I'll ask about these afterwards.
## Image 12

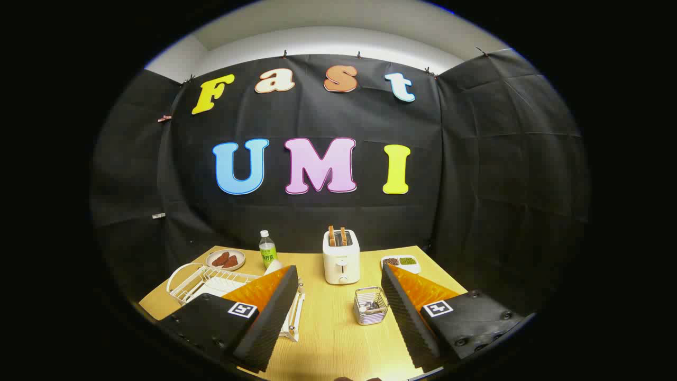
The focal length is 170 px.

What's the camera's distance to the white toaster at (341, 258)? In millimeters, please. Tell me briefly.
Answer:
514 millimetres.
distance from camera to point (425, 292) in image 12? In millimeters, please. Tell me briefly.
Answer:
It's roughly 88 millimetres from the lens.
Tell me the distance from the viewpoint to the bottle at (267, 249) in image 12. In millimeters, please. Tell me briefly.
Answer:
It's about 553 millimetres away.
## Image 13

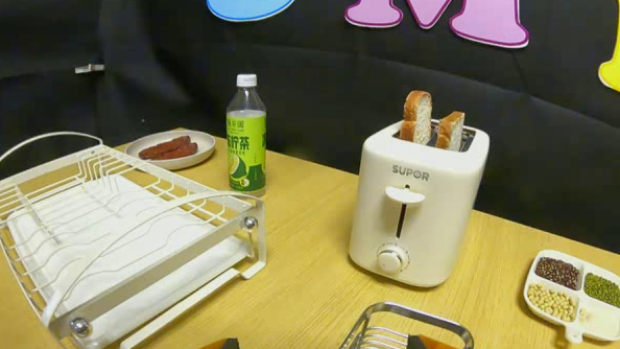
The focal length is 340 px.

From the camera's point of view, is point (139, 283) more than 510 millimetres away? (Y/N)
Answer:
N
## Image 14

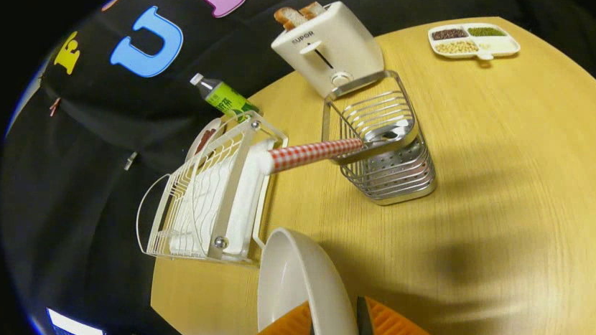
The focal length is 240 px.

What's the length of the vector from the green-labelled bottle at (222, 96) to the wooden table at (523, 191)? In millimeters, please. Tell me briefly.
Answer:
Looks like 548 millimetres.
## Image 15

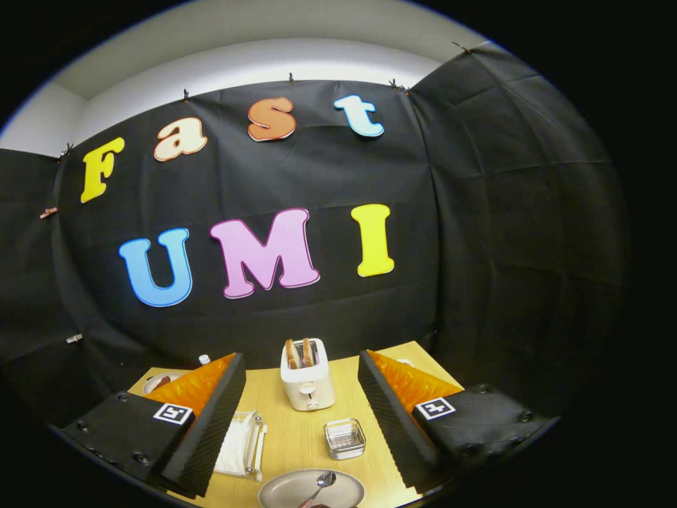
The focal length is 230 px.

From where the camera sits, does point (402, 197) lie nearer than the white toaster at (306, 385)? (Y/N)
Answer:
N
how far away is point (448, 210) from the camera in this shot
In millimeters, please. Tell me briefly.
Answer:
I'd say 952 millimetres.
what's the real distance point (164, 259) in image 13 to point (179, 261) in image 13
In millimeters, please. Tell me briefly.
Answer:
Somewhere around 17 millimetres.
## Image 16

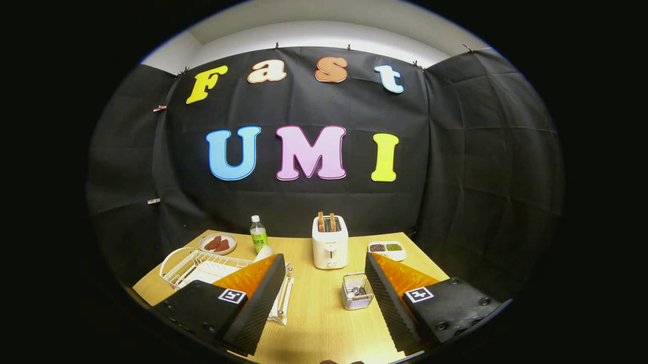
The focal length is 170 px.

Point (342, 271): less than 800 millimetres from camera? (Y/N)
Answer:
Y
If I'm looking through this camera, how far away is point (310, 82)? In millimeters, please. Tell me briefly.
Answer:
Looks like 754 millimetres.
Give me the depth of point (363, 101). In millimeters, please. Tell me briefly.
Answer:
It's about 825 millimetres away.
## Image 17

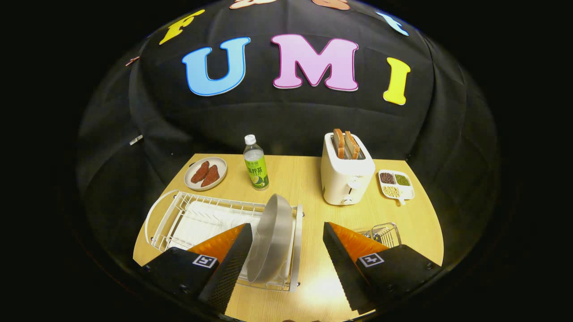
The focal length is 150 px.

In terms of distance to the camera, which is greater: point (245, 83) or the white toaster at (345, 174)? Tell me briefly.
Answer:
The more distant is point (245, 83).
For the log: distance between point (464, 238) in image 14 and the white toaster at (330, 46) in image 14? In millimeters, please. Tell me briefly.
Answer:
~325 millimetres
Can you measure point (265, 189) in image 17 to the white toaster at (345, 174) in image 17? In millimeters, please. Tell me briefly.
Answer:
It comes to 275 millimetres.
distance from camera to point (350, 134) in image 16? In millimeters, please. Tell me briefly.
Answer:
That's 834 millimetres.
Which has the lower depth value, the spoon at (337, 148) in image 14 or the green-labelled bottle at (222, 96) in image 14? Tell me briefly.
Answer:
Should be the spoon.
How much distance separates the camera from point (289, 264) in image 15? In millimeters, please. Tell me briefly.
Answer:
I'd estimate 797 millimetres.
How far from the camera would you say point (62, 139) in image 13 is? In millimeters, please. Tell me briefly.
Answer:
I'd say 895 millimetres.
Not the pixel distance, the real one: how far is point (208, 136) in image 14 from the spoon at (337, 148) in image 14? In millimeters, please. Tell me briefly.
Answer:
Somewhere around 670 millimetres.
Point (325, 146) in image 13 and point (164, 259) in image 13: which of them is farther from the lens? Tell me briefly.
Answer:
Point (325, 146) in image 13, by depth.
